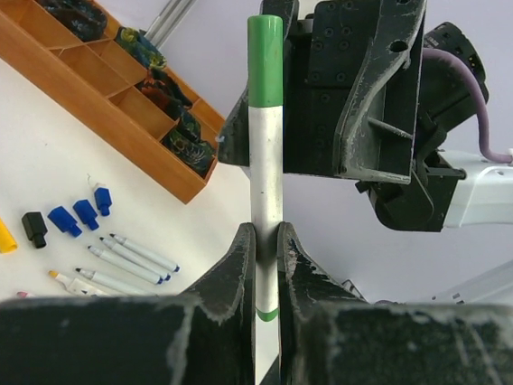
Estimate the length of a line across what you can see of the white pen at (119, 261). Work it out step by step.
Physical span: about 8.2 cm
Edge pixels: (89, 246), (161, 282)
Span in pixels = sqrt((161 - 89)^2 + (282 - 246)^2) = 80 px
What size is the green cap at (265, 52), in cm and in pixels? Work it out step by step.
Physical span: about 2.9 cm
Edge pixels: (265, 15), (265, 107)
Span in pixels = 107 - 15 = 92 px
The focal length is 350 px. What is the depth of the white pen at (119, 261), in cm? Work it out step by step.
Depth = focal length * physical span / span in pixels = 350 * 8.2 / 80 = 35.9 cm
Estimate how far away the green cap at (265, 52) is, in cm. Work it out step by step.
Depth = focal length * physical span / span in pixels = 350 * 2.9 / 92 = 11.0 cm
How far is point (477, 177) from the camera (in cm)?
28.8
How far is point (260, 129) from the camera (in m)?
0.126
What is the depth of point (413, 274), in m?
0.728
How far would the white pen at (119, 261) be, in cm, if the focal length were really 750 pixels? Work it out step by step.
Depth = focal length * physical span / span in pixels = 750 * 8.2 / 80 = 76.9 cm
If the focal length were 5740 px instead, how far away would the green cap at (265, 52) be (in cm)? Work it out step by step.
Depth = focal length * physical span / span in pixels = 5740 * 2.9 / 92 = 180.9 cm
